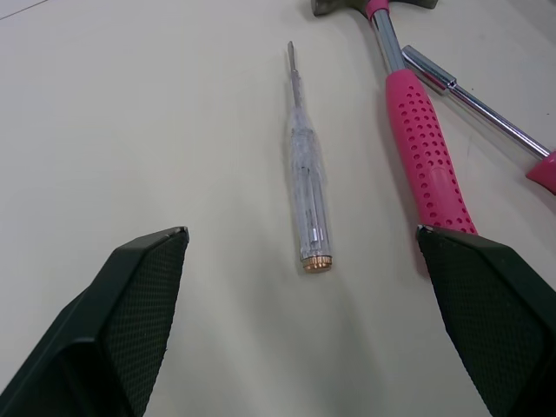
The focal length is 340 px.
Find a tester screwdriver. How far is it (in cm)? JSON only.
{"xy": [308, 187], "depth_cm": 15.2}
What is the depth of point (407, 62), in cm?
18.2
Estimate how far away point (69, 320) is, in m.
0.06
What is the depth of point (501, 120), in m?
0.16
